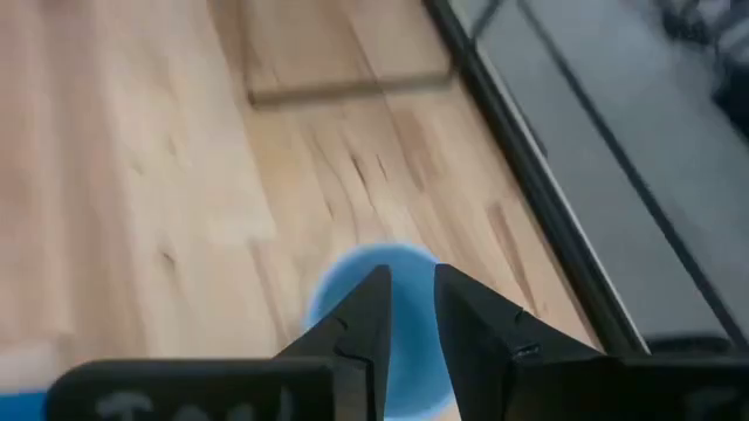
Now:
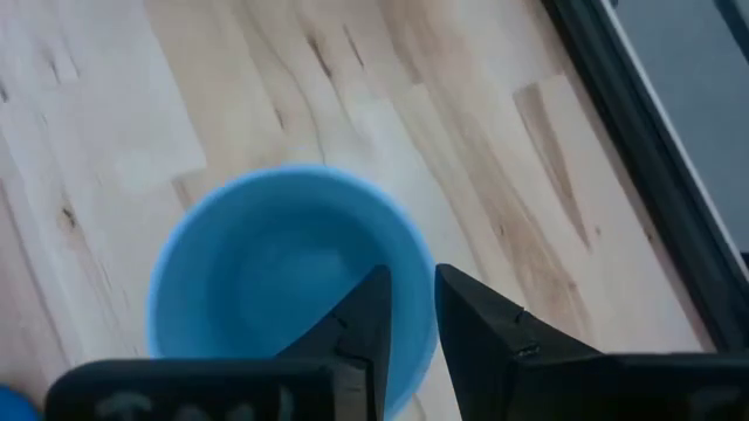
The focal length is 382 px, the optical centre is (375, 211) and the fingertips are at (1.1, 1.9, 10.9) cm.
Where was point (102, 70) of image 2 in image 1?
[207, 160]
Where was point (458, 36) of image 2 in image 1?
[448, 164]
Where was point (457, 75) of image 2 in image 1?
[448, 190]
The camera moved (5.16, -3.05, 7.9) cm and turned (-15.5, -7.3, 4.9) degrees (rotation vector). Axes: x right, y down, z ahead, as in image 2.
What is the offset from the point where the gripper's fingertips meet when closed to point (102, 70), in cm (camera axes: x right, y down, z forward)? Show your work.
Same point in image 1: (207, 160)
Lens distortion: small
Corrected for the turn = (207, 160) rotated by (15.5, 7.3, -4.9) degrees = (245, 67)
Parallax in x = 245 - 102 = 143 px
Pixels from centre = 245 - 375 = -130 px
Depth = (focal length * move right - pixels from centre * move ahead) / parallax = (382 * 5.16 - (-130) * 7.9) / 143 = (1971.12 - (-1027)) / 143 = 2998.12 / 143 = 21.0 cm
Right of the camera ≈ -15.2 cm
Down from the camera ≈ -7.9 cm
Offset = (right, down, depth) - fingertips = (-15.2, -7.9, 21.0) - (1.1, 1.9, 10.9) = (-16.3, -9.8, 10.1) cm
Between the fingers? no
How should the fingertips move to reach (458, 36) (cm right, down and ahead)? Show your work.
Same point in image 1: (448, 164)
Lens distortion: small
Corrected for the turn = (448, 164) rotated by (15.5, 7.3, -4.9) degrees = (499, 40)
Parallax in x = 499 - 458 = 41 px
Pixels from centre = 499 - 375 = 124 px
Depth = (focal length * move right - pixels from centre * move ahead) / parallax = (382 * 5.16 - 124 * 7.9) / 41 = (1971.12 - 979.6) / 41 = 991.52 / 41 = 24.2 cm
Right of the camera ≈ 5.3 cm
Down from the camera ≈ -11.2 cm
Offset = (right, down, depth) - fingertips = (5.3, -11.2, 24.2) - (1.1, 1.9, 10.9) = (4.2, -13.1, 13.3) cm
Between the fingers? no
